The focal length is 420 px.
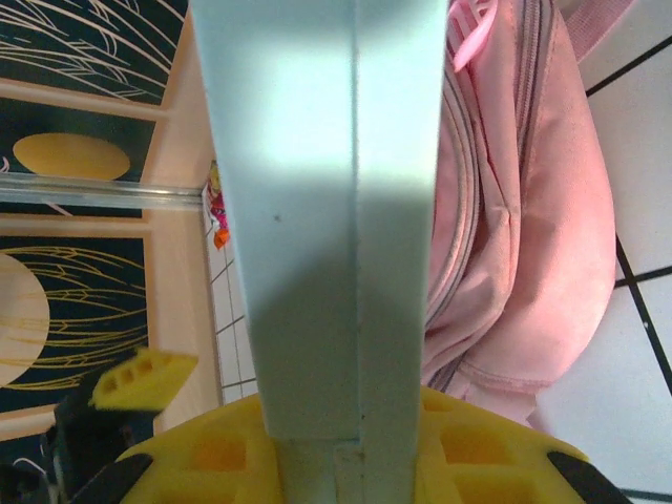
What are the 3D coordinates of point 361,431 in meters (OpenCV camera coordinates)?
(0.004, 0.028, 0.067)

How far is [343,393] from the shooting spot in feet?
0.212

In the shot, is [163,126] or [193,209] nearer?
[163,126]

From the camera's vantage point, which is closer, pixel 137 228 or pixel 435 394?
pixel 435 394

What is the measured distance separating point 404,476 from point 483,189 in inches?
6.66

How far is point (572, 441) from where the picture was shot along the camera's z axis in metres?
0.228

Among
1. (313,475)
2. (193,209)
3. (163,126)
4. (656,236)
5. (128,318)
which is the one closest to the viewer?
(313,475)

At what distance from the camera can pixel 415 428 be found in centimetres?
6.6

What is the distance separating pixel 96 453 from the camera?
0.258 metres

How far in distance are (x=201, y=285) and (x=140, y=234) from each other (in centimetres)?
16.4

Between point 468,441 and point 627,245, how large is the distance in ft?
0.609

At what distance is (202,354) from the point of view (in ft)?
2.788

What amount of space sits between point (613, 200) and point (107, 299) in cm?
83.7

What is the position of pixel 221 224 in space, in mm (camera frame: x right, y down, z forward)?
(-185, -52, 668)

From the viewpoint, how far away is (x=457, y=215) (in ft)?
0.681

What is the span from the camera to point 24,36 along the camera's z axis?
502 mm

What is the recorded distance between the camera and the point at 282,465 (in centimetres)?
7.1

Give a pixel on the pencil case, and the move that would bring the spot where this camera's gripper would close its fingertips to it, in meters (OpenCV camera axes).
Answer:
(326, 210), offset (-0.003, -0.040, -0.040)
